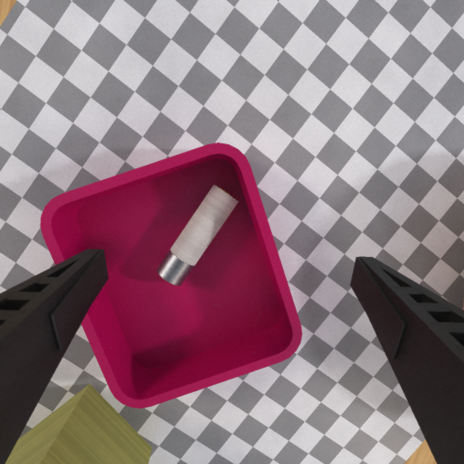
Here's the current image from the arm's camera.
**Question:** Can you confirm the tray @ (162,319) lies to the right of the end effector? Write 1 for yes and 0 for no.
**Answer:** 0

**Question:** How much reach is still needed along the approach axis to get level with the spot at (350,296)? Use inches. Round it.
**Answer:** 2 inches in the pointing direction.

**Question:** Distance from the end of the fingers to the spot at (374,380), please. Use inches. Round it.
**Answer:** The gap is 5 inches.

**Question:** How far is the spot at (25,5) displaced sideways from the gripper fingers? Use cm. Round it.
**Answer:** Best guess: 9 centimetres to the left.

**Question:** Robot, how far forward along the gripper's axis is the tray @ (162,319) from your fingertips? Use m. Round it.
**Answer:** 0.04 metres in the pointing direction.

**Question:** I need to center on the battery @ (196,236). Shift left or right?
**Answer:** From what I can see, left.

